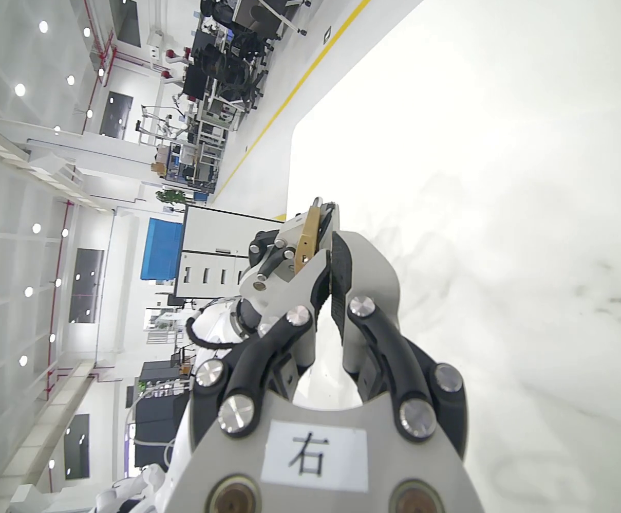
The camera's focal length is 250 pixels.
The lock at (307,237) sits 6.6 inches from the camera.
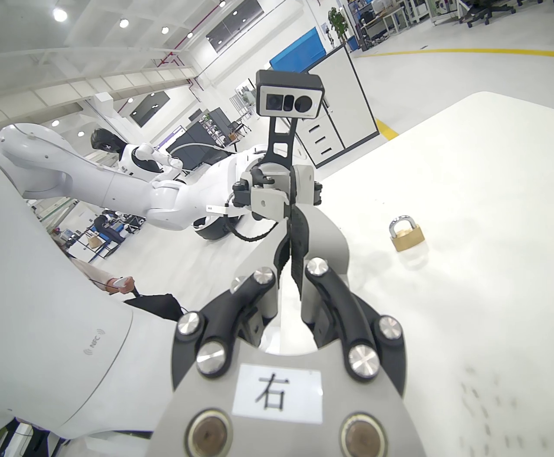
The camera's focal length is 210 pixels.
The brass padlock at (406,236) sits 12.3 inches from the camera.
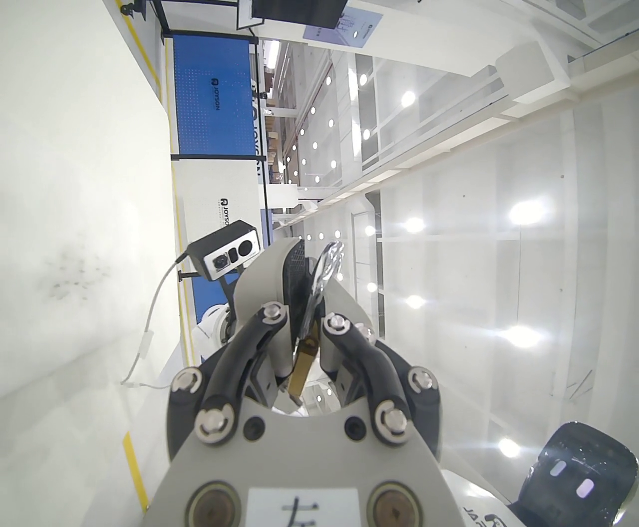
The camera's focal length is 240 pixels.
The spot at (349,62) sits 320.7 inches from the camera.
